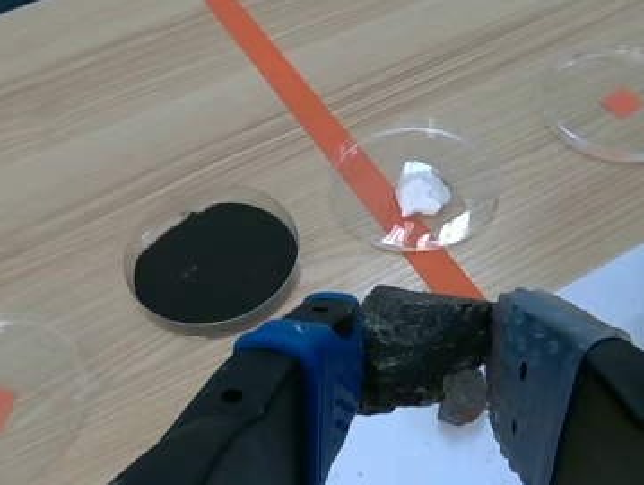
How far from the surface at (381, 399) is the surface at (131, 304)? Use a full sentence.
The surface at (381, 399) lies at a distance from the surface at (131, 304) of about 22.7 centimeters.
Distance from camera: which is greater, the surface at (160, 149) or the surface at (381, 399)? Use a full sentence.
Between the surface at (160, 149) and the surface at (381, 399), the more distant from the lens is the surface at (160, 149).
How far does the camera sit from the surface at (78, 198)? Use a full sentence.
From the viewpoint of this photo, the surface at (78, 198) is 39.6 centimeters away.
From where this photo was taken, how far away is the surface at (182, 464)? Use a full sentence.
Judging by eye, the surface at (182, 464) is 8.6 centimeters from the camera.
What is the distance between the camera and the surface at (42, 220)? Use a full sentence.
Looking through the camera, the surface at (42, 220) is about 38.9 centimeters away.
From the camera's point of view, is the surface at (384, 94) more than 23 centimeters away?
Yes
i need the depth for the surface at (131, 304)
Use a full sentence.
Judging by eye, the surface at (131, 304) is 34.8 centimeters from the camera.
